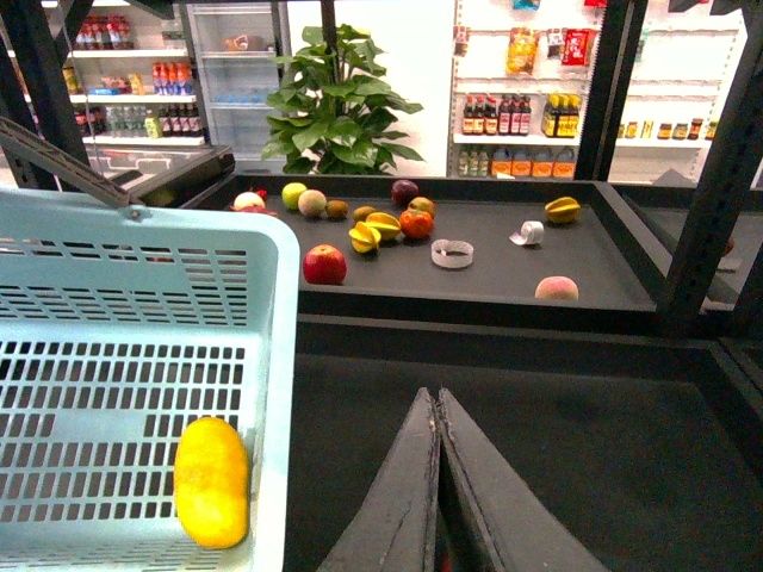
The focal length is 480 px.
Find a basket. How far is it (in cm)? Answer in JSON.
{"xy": [149, 321], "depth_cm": 49.8}
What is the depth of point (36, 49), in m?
0.684
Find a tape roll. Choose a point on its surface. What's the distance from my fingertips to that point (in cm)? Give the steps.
Where the fingertips would meet: pixel (418, 398), depth ≈ 10.0 cm
Tape roll: pixel (448, 253), depth ≈ 112.6 cm
Ahead = object depth - fingertip depth = 112.6 - 10.0 = 102.6 cm
Right of the fingertips ≈ 15.1 cm
Down from the fingertips ≈ -11.5 cm
Straight-line distance = √(ahead² + right² + down²) = √(102.6² + 15.1² + (-11.5)²) = 104.3 cm
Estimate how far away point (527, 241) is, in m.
1.172
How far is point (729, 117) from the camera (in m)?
0.601
